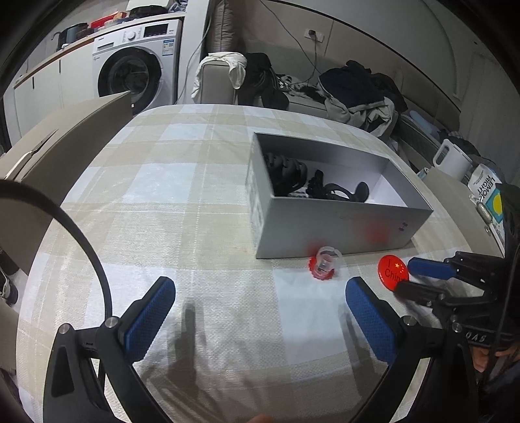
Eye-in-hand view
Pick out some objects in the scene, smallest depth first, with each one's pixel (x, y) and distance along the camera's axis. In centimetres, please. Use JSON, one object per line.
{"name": "gray box", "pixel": [394, 210], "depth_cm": 13.7}
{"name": "clear plastic cap", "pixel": [328, 258], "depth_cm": 15.0}
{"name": "red round badge", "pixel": [392, 270], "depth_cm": 16.4}
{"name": "dark jacket", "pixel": [259, 79], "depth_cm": 94.0}
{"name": "dark jacket", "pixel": [351, 84], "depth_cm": 96.5}

